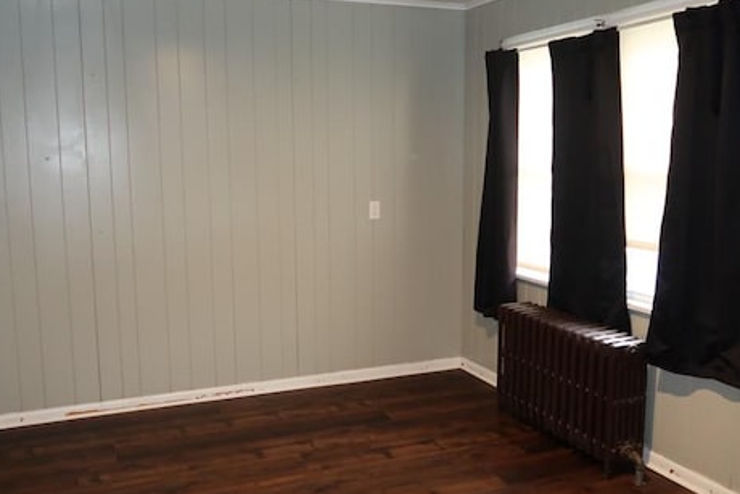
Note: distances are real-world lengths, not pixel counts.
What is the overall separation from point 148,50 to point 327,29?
108 centimetres

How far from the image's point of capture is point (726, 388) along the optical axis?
3103 mm

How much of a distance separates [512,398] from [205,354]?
1.83 meters

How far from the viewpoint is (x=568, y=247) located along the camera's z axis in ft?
12.7

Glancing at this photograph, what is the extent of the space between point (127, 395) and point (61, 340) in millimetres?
500

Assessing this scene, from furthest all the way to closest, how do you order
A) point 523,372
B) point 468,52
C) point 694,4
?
point 468,52
point 523,372
point 694,4

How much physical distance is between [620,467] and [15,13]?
12.5 ft

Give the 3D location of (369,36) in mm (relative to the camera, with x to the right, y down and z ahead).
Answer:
(-7, -1315, 4563)

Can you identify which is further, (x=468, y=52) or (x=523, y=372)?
(x=468, y=52)

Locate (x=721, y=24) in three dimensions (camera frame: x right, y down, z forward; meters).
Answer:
(1.38, -0.87, 2.92)

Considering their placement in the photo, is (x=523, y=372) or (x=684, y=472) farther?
(x=523, y=372)

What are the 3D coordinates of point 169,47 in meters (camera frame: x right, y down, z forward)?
(-1.13, -1.13, 4.10)

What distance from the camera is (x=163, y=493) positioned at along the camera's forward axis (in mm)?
3232

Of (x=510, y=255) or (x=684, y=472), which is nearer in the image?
(x=684, y=472)

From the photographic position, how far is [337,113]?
4.53m

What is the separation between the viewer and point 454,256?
4976mm

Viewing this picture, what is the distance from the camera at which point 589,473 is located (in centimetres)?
344

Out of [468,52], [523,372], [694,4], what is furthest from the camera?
[468,52]

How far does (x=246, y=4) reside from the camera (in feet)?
13.9

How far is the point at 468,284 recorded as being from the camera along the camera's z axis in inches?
196

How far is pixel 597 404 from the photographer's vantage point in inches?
134

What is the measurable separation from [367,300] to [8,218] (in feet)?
7.20

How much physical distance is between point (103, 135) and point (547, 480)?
2.92 meters
